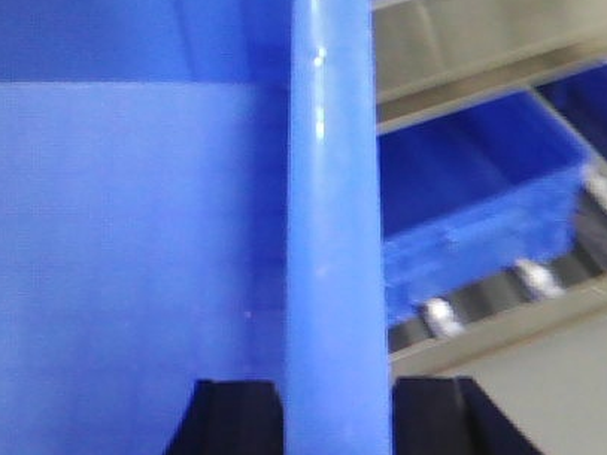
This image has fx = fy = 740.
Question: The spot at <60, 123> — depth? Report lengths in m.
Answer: roughly 0.316 m

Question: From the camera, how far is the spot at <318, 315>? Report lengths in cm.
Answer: roughly 11.3 cm

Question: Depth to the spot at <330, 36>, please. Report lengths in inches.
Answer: roughly 5.8 in

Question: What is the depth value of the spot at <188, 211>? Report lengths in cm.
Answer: roughly 30.3 cm

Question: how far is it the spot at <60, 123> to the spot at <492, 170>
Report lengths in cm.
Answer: roughly 77.3 cm

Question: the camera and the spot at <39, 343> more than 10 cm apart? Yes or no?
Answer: yes

